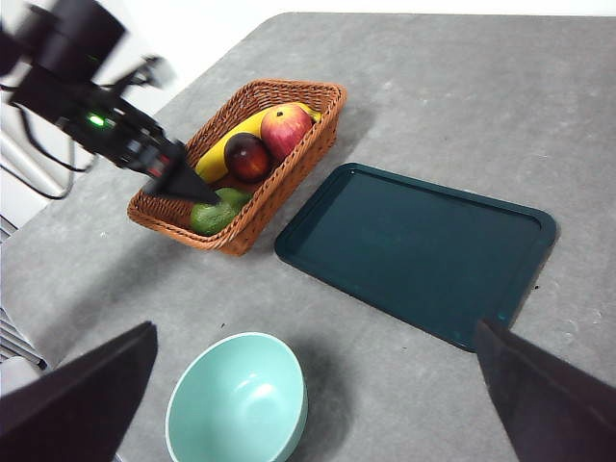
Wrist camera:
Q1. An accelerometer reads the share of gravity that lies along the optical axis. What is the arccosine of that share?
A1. Approximately 44°.

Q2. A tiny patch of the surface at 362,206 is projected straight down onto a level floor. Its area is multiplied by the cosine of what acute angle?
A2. Approximately 0°.

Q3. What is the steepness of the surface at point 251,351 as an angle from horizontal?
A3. Approximately 69°.

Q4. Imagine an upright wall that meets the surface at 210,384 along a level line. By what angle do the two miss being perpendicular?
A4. Approximately 66°.

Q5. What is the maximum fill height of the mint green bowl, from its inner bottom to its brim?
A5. Approximately 0.050 metres.

